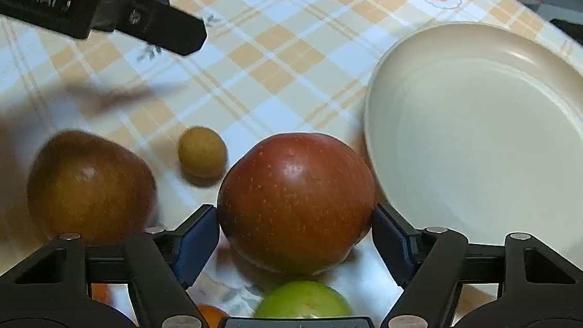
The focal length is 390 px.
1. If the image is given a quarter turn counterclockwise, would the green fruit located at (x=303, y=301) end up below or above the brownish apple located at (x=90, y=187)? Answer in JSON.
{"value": "above"}
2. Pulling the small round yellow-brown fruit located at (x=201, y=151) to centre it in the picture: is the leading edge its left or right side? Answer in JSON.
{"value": "right"}
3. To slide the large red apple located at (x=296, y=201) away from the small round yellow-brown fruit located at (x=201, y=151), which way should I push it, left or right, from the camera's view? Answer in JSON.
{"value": "right"}
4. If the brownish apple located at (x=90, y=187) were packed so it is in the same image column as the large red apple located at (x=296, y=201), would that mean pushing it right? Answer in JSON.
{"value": "yes"}
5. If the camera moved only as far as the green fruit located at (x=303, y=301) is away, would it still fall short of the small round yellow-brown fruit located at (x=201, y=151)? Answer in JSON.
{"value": "yes"}
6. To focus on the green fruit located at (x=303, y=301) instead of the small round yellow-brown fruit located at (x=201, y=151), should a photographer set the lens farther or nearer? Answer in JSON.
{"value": "nearer"}
